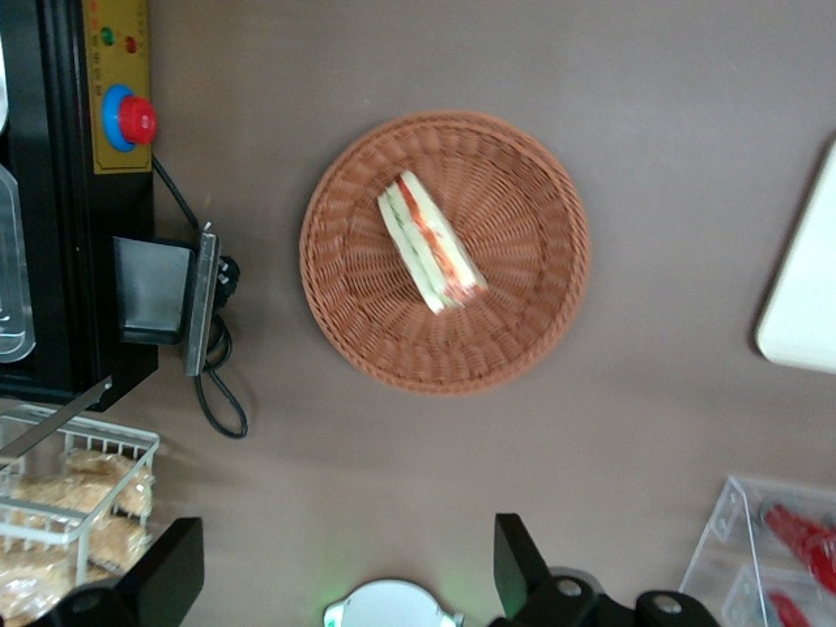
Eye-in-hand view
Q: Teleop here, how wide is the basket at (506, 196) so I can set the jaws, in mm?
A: Maybe 292 mm.
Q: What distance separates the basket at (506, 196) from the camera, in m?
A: That's 0.538 m.
